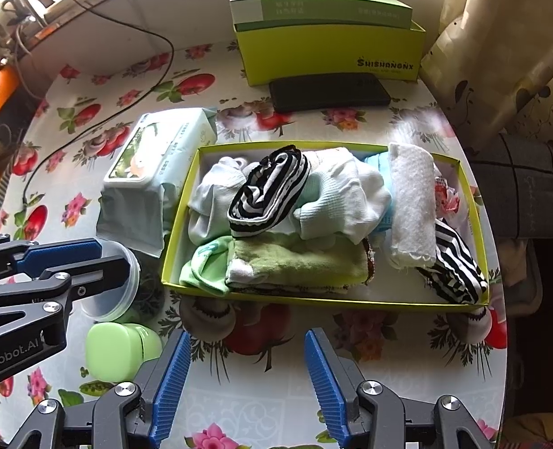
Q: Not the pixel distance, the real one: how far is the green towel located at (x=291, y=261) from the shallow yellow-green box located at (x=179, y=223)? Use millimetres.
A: 115
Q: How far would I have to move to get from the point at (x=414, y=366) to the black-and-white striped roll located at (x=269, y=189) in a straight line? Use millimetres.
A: 188
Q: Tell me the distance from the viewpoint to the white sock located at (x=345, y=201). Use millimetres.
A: 191
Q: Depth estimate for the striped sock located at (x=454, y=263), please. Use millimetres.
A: 185
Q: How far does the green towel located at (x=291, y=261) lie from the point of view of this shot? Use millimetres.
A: 192
